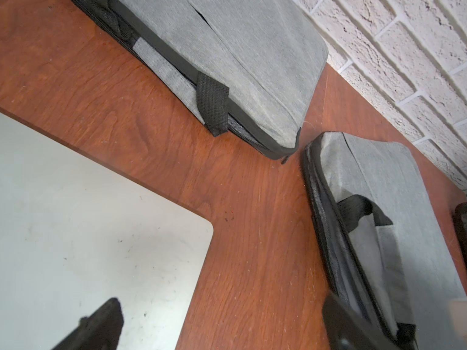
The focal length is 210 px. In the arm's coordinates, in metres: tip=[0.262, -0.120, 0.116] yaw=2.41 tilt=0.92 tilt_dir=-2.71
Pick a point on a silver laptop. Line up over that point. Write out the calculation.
Silver laptop: at (46, 219)
Where the gripper would land: (172, 283)
Offset right in the image ~ -0.097 m
Offset up in the image ~ 0.044 m
Image right, in the arm's axes = (cos(yaw), sin(yaw)) = (cos(2.41), sin(2.41)) = (-0.744, 0.668)
Image up, in the arm's axes = (-sin(yaw), cos(yaw)) = (-0.668, -0.744)
Move = offset right * image right + offset up * image up = -0.097 * (-0.744, 0.668) + 0.044 * (-0.668, -0.744) = (0.043, -0.098) m
Target = tip + move = (0.262, -0.120) + (0.043, -0.098) = (0.305, -0.218) m
Distance to move = sqrt(0.043**2 + (-0.098)**2) = 0.107 m
Lined up before the move (within 0.02 m)? 0.107 >= 0.02, so no
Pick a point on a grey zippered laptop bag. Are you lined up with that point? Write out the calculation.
Grey zippered laptop bag: at (396, 187)
Where the gripper would land: (172, 283)
Offset right in the image ~ 0.353 m
Offset up in the image ~ 0.126 m
Image right, in the arm's axes = (cos(yaw), sin(yaw)) = (cos(2.41), sin(2.41)) = (-0.744, 0.668)
Image up, in the arm's axes = (-sin(yaw), cos(yaw)) = (-0.668, -0.744)
Move = offset right * image right + offset up * image up = 0.353 * (-0.744, 0.668) + 0.126 * (-0.668, -0.744) = (-0.347, 0.142) m
Target = tip + move = (0.262, -0.120) + (-0.347, 0.142) = (-0.085, 0.022) m
Distance to move = sqrt((-0.347)**2 + 0.142**2) = 0.375 m
Lined up (within 0.02 m)? 0.375 >= 0.02, so no
